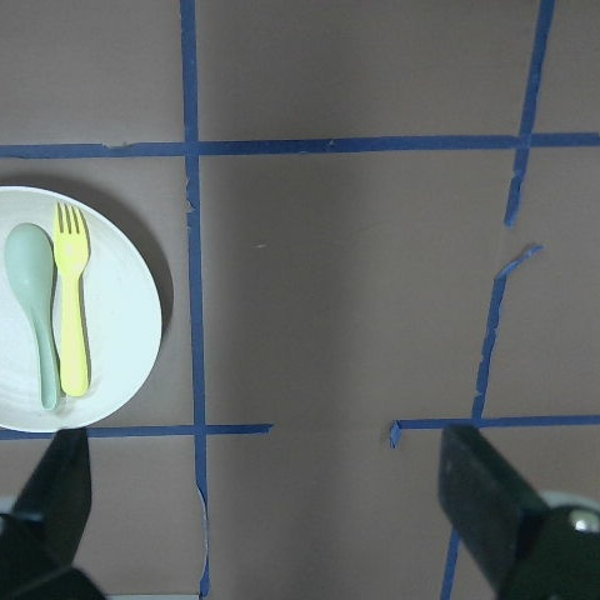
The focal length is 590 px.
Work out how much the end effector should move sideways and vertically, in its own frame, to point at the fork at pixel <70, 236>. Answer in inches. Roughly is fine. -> 5 inches left, 1 inch up
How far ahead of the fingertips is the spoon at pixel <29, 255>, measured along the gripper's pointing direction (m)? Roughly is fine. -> About 0.28 metres
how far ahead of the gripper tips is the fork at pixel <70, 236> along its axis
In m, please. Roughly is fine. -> About 0.28 metres
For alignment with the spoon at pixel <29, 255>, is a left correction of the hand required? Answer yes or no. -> Yes
